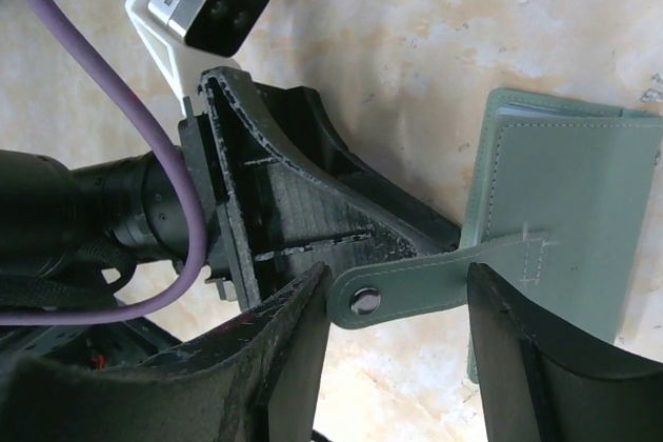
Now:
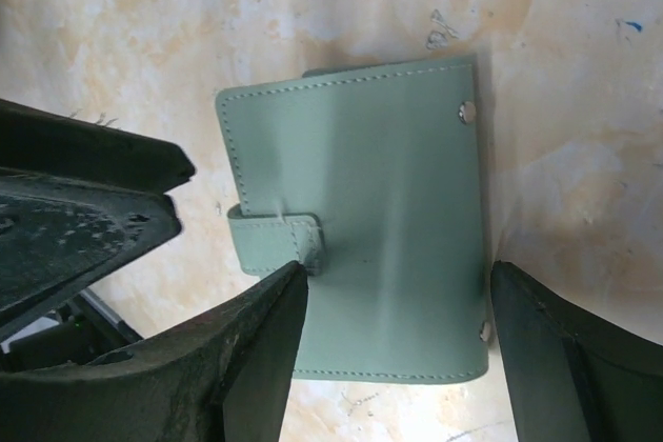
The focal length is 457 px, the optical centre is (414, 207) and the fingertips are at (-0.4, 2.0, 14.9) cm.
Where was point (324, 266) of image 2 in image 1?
[543, 275]
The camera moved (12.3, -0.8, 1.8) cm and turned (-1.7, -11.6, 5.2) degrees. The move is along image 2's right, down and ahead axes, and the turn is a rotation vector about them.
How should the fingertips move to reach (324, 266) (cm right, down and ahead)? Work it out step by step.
Same point in image 1: (543, 275)
Lens distortion: small
With the camera's turn undone = (543, 275) rotated by (1.7, 11.6, -5.2) degrees = (655, 249)
Shift in x = 655 - 324 = 331 px
Pixels from centre = 655 - 414 = 241 px
Depth = (focal length × move right - pixels from centre × move ahead) / shift = (457 × 12.3 - 241 × 1.8) / 331 = (5621.1 - 433.8) / 331 = 5187.3 / 331 = 15.7 cm
Right of the camera = (x - centre x) × depth / focal length = (324 - 414) × 15.7 / 457 = -3.1 cm
Down from the camera = (y - centre y) × depth / focal length = (266 - 207) × 15.7 / 457 = 2.0 cm
From the fingertips = (right, down, depth) - fingertips = (-3.1, 2.0, 15.7) - (-0.4, 2.0, 14.9) = (-2.7, 0.0, 0.8) cm
Between the fingers? maybe
